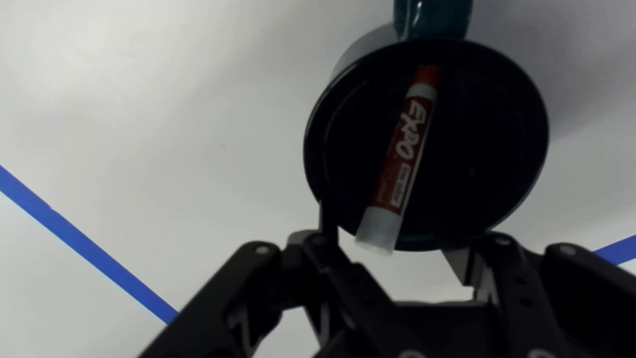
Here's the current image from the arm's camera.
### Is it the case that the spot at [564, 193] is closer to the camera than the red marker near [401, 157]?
No.

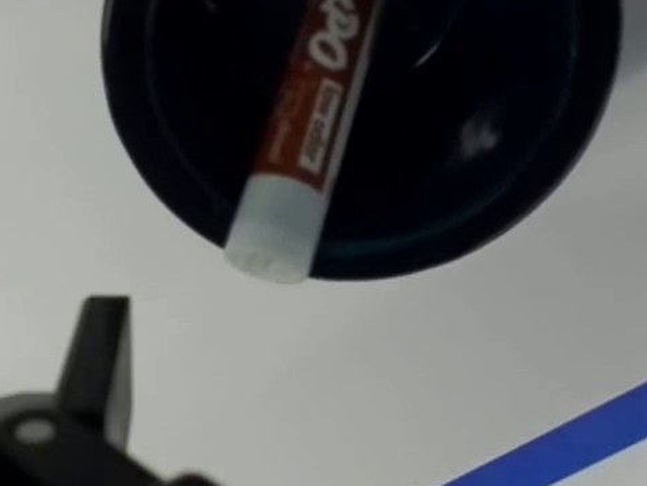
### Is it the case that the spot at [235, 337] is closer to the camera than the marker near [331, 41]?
No.

